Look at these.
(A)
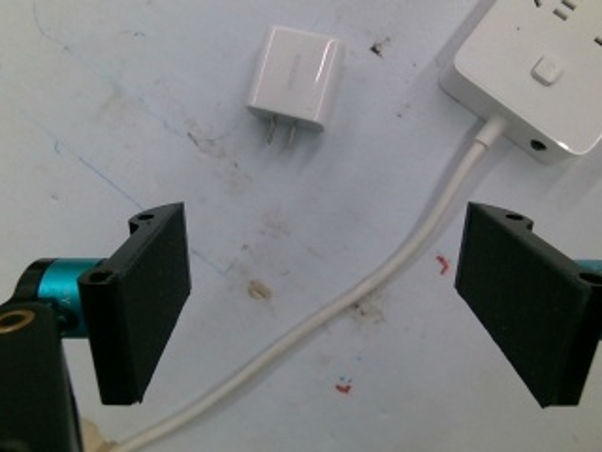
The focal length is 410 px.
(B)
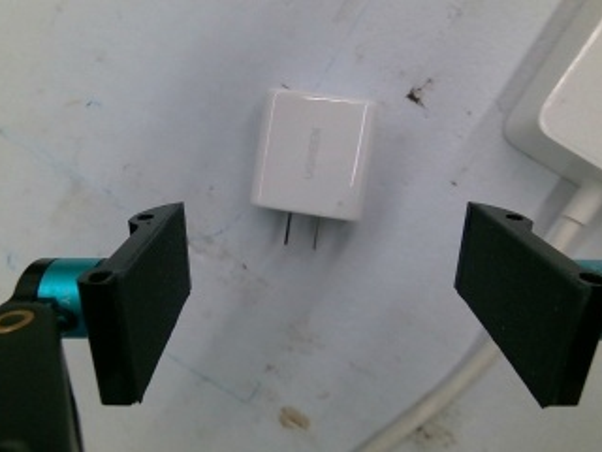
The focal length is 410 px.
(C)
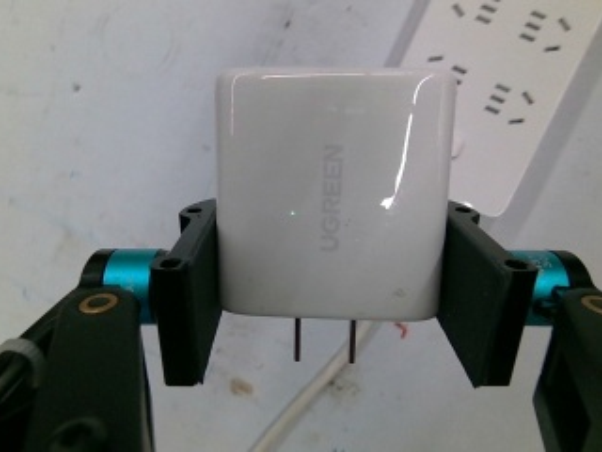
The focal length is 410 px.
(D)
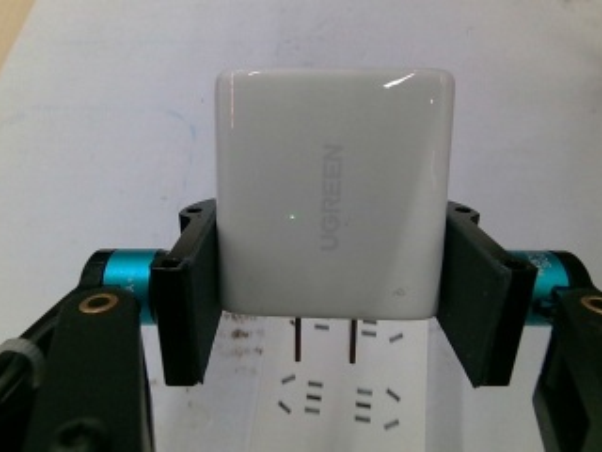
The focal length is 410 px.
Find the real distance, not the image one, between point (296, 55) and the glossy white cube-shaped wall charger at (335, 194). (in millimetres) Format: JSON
{"value_mm": 288}
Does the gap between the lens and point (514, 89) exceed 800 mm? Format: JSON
{"value": false}
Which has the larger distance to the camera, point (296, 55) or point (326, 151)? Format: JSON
{"value": "point (296, 55)"}
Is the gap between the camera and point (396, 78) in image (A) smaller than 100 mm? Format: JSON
{"value": false}
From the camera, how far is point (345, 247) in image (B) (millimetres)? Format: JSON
{"value_mm": 193}
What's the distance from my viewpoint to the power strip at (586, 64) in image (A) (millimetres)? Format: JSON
{"value_mm": 213}
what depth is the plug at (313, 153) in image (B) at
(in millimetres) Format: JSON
{"value_mm": 164}
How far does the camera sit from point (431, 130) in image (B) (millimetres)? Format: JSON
{"value_mm": 186}
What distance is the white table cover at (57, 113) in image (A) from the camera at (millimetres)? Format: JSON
{"value_mm": 265}
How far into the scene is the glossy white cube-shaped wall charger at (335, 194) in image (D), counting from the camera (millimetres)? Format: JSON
{"value_mm": 92}
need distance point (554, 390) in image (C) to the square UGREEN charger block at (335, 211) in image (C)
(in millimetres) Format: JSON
{"value_mm": 53}
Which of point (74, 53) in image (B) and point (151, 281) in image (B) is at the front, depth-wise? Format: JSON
{"value": "point (151, 281) in image (B)"}
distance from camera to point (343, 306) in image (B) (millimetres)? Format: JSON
{"value_mm": 195}
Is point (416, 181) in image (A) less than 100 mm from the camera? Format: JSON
{"value": false}
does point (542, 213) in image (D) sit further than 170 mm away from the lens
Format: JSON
{"value": true}
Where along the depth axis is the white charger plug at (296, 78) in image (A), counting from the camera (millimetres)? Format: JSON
{"value_mm": 226}
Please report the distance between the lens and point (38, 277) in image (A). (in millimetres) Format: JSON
{"value_mm": 80}
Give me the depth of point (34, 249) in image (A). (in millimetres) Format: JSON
{"value_mm": 265}
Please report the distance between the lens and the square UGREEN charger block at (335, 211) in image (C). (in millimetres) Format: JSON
{"value_mm": 93}
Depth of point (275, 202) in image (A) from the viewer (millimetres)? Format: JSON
{"value_mm": 253}
